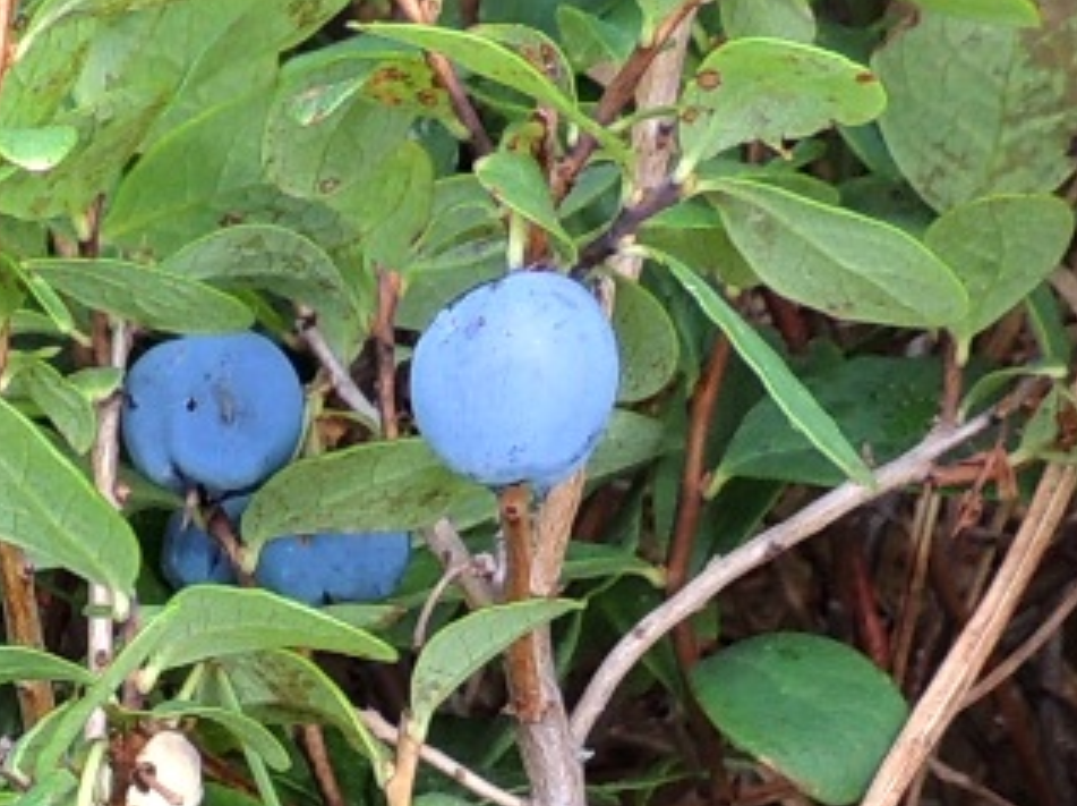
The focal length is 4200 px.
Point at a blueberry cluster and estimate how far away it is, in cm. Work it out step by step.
Position in the image: (229, 457)
Opposite edges: (151, 348), (344, 603)
Size in pixels = √((344 − 151)² + (603 − 348)²) = 320 px
Physical size ≈ 1.8 cm
Depth = focal length × physical size ÷ size in pixels = 4200 × 1.8 ÷ 320 = 23.6 cm
